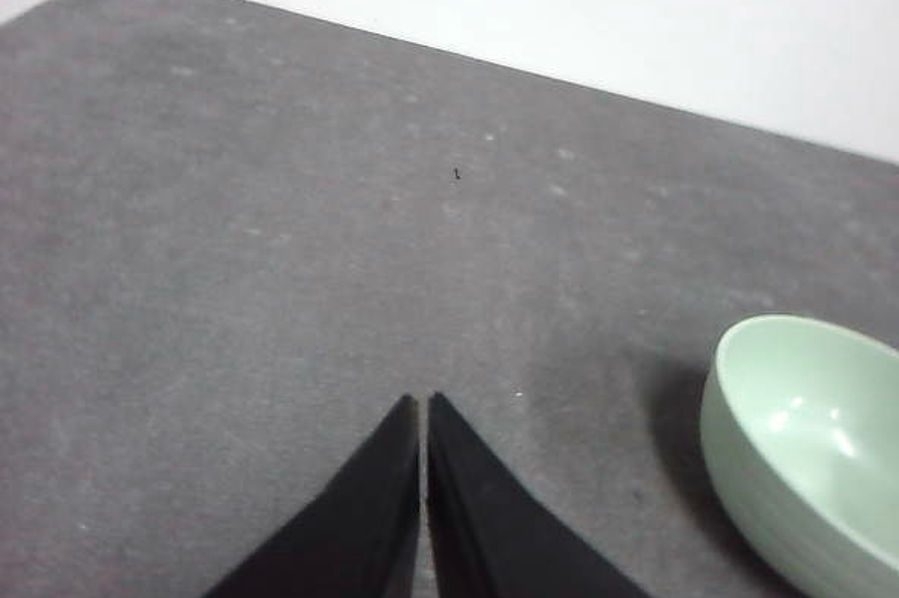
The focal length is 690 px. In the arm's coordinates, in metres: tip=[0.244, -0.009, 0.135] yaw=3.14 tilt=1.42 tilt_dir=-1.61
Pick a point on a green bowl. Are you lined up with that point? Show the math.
Green bowl: at (817, 454)
Going straight down, the gripper lands: below the image
Offset right in the image ≈ 0.203 m
Offset up in the image ≈ 0.131 m
Image right, in the arm's axes = (cos(yaw), sin(yaw)) = (cos(3.14), sin(3.14)) = (-1.000, 0.002)
Image up, in the arm's axes = (-sin(yaw), cos(yaw)) = (-0.002, -1.000)
Move = offset right * image right + offset up * image up = 0.203 * (-1.000, 0.002) + 0.131 * (-0.002, -1.000) = (-0.203, -0.131) m
New position = tip + move = (0.244, -0.009) + (-0.203, -0.131) = (0.041, -0.140) m
Length of the move = sqrt((-0.203)^2 + (-0.131)^2) = 0.242 m
Lined up (within 0.02 m)? 0.242 >= 0.02, so no
